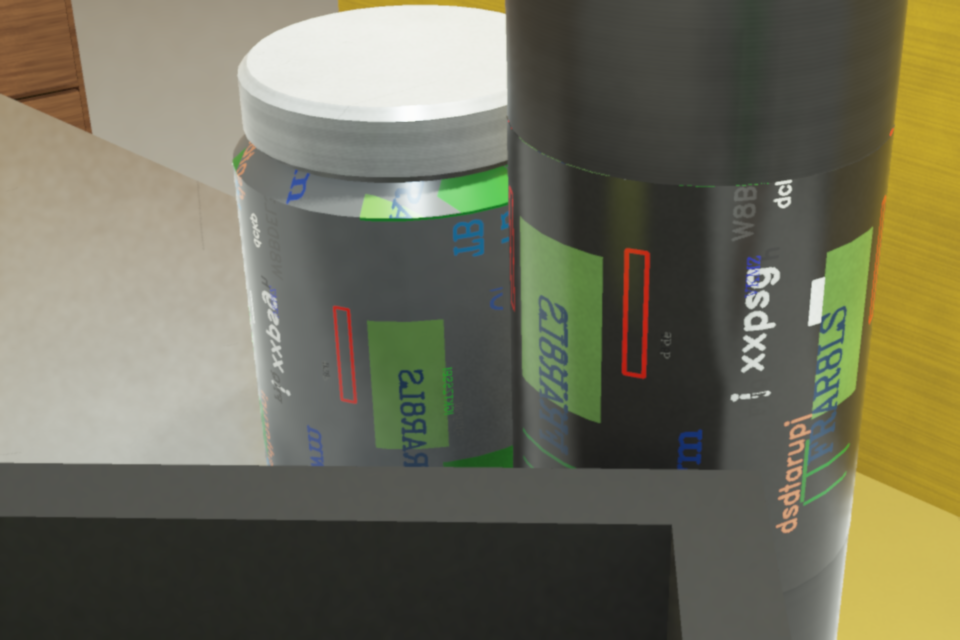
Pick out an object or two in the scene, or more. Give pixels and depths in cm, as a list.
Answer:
- jar [379, 238]: 28.2 cm

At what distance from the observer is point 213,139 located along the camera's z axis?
2.872 meters

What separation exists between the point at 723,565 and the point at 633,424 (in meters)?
0.037

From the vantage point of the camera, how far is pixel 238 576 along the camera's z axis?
0.218 metres

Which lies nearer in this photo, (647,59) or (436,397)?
(647,59)

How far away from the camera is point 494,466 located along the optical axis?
31.1 centimetres

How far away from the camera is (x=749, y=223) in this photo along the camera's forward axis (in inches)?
8.43

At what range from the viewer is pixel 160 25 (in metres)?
3.507

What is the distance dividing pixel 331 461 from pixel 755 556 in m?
0.128

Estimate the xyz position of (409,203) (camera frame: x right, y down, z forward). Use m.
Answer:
(-0.013, -0.022, 0.281)

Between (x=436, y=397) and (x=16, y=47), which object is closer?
(x=436, y=397)

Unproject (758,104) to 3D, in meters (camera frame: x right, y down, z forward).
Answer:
(0.038, -0.029, 0.206)

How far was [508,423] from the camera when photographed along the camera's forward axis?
30.8cm

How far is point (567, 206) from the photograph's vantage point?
222 millimetres

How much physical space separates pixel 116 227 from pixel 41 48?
127.0cm

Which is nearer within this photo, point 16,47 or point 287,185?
point 287,185

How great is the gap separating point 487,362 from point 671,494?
8.9 centimetres

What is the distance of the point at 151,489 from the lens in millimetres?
220
